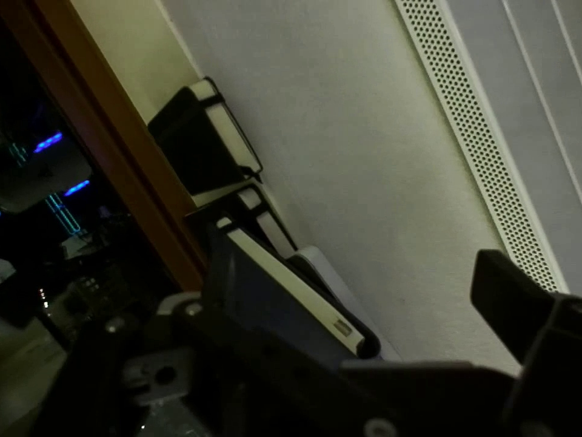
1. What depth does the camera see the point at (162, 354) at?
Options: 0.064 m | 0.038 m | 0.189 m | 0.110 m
0.110 m
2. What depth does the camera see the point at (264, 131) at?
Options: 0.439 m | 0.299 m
0.299 m
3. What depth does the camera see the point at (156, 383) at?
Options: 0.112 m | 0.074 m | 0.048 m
0.112 m
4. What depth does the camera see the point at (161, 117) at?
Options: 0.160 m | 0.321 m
0.321 m
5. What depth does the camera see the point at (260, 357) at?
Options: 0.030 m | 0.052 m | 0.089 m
0.089 m
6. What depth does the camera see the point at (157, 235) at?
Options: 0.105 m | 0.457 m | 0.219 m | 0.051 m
0.457 m
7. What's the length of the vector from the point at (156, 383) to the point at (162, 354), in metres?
0.009 m.
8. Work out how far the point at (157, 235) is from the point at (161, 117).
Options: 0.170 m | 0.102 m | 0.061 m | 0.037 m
0.170 m
